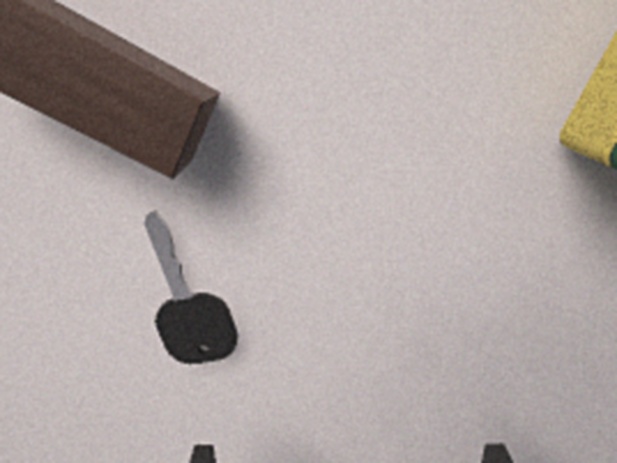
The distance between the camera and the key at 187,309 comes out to 16 cm.
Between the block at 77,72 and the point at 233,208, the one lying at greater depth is the point at 233,208.
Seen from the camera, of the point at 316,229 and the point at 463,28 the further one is the point at 316,229.
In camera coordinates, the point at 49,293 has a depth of 16 cm.
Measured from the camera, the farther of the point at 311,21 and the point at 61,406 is the point at 61,406.
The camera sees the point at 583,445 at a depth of 18 cm.
